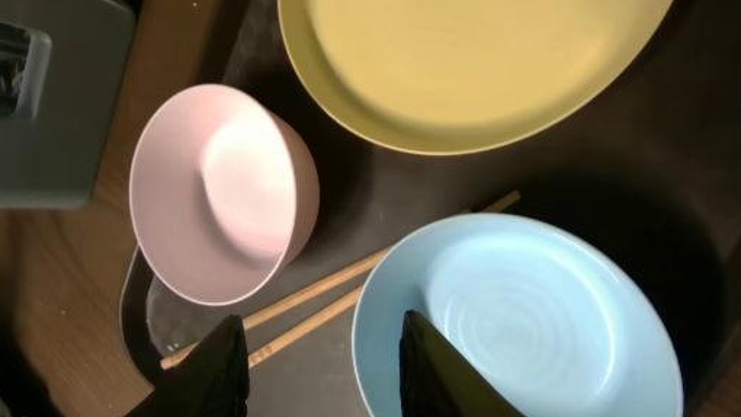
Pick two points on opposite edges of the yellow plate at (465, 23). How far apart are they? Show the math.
Physical size: about 17.1 cm
Edges: (284, 37), (648, 37)
Size in the image = 648 - 284 = 364 px
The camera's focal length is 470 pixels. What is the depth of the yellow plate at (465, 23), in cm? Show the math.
Distance from the camera = focal length * physical size / size in the image = 470 * 17.1 / 364 = 22.1 cm
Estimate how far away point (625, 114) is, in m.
0.199
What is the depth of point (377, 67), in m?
0.252
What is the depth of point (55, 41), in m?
0.314
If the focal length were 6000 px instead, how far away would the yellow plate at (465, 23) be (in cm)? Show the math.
Distance from the camera = focal length * physical size / size in the image = 6000 * 17.1 / 364 = 281.9 cm
